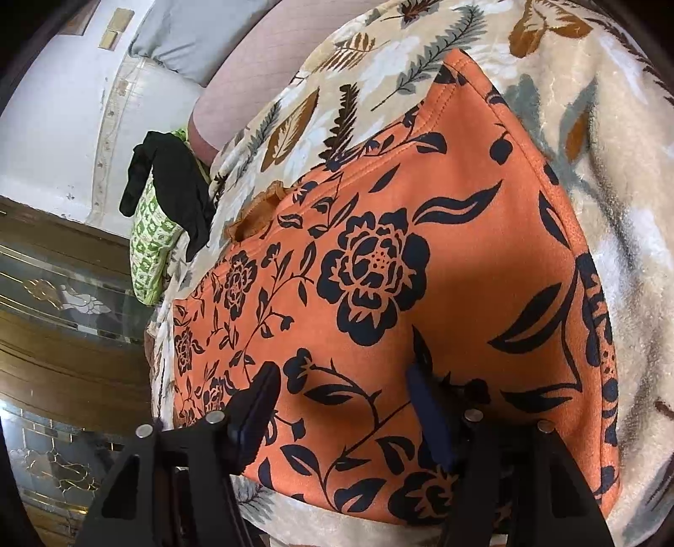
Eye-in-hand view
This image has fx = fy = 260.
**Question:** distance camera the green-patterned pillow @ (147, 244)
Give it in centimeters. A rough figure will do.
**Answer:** 58 cm

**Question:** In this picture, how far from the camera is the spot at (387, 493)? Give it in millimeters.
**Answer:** 90 mm

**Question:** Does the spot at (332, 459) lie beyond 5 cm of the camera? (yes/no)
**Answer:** yes

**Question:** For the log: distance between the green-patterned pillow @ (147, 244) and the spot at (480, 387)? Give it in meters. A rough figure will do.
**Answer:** 0.80 m

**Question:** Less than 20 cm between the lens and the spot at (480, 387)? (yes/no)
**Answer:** yes

